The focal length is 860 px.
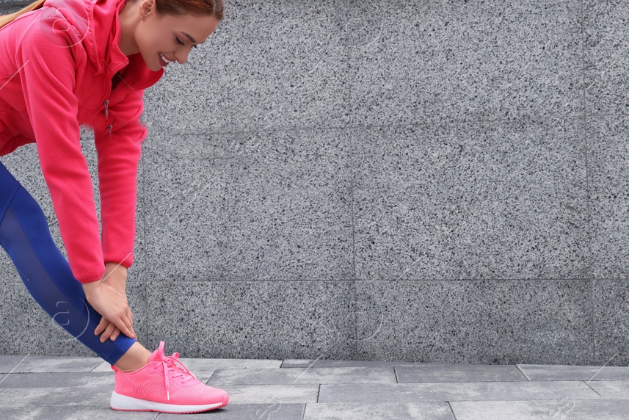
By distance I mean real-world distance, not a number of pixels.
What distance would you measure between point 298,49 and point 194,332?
1.53m

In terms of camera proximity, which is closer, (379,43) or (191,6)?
(191,6)

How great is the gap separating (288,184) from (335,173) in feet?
0.80

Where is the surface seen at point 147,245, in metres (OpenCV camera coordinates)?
(-0.86, 0.18, 4.36)

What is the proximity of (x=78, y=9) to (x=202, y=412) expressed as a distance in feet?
4.78

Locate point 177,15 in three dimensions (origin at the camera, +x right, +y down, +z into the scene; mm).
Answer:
(-438, -624, 2689)

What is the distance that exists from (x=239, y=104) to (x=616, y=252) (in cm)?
191

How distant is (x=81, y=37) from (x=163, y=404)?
1303 mm

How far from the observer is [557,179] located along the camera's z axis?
4.20 metres

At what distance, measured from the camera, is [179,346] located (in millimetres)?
4369

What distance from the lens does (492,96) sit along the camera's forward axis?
422 centimetres

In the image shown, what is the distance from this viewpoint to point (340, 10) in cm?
429

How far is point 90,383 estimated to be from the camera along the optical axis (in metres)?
3.69

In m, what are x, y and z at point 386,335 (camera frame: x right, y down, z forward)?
(0.34, 0.61, 4.29)

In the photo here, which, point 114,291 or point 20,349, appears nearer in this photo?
point 114,291

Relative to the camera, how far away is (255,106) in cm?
432

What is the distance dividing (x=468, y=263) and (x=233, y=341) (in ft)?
3.99

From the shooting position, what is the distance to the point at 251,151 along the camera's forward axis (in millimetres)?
4324

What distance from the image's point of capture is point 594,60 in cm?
419

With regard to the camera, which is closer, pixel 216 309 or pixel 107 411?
pixel 107 411

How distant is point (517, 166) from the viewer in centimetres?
422
